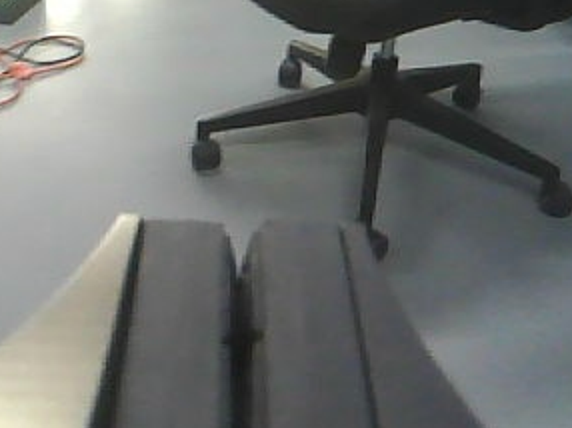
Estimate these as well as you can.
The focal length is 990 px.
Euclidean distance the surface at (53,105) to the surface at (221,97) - 13.0 in
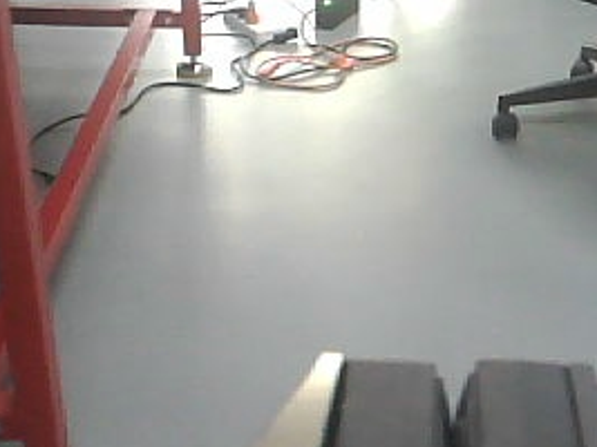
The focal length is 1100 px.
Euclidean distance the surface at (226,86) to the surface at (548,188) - 31.6 in
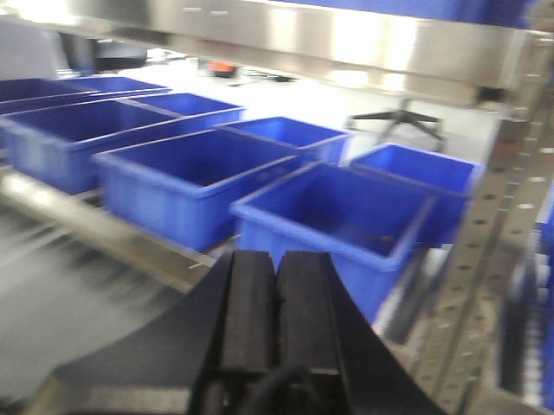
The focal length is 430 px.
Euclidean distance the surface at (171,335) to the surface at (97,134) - 64.4 in
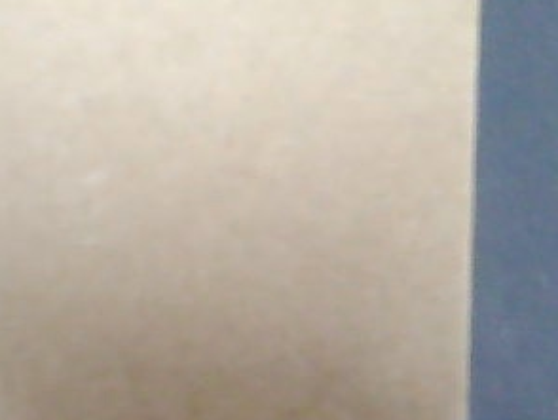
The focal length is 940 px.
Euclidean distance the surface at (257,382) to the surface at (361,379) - 0.4 in
